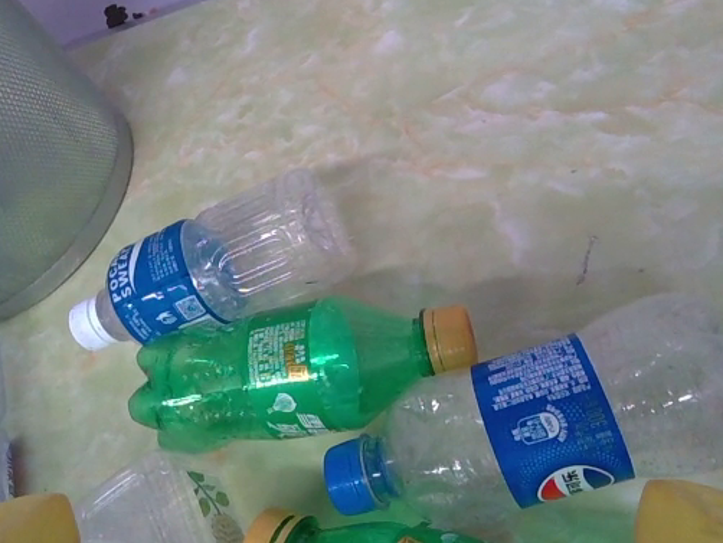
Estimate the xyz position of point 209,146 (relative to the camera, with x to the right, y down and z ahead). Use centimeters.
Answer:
(-11.0, -9.0, 40.4)

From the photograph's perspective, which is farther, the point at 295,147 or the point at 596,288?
the point at 295,147

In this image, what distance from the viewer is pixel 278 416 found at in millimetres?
235

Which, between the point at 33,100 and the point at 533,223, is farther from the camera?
the point at 33,100

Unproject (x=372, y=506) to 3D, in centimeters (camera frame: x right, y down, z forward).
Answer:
(0.4, 9.5, 22.2)

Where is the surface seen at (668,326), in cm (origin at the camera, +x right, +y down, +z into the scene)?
(10.4, 1.9, 19.2)

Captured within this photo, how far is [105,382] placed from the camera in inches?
13.39

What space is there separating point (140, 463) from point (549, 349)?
0.18 metres

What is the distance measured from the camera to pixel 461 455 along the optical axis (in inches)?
7.74

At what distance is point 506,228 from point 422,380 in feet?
0.35

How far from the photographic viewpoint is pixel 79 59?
1.730ft

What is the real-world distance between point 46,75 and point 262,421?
0.28 m

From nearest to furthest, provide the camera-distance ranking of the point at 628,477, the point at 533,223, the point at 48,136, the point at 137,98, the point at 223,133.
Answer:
the point at 628,477
the point at 533,223
the point at 48,136
the point at 223,133
the point at 137,98

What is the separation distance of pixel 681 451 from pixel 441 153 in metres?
0.20

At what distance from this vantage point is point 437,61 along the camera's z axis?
362 mm

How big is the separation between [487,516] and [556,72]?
245 mm

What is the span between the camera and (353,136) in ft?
1.18

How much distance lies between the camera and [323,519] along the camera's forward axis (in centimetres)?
25.7

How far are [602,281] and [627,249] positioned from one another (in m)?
0.02

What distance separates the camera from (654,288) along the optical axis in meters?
0.25

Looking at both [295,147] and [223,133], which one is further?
[223,133]

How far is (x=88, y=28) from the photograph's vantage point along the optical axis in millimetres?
568

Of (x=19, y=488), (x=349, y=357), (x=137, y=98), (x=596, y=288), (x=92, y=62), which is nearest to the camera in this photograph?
(x=349, y=357)
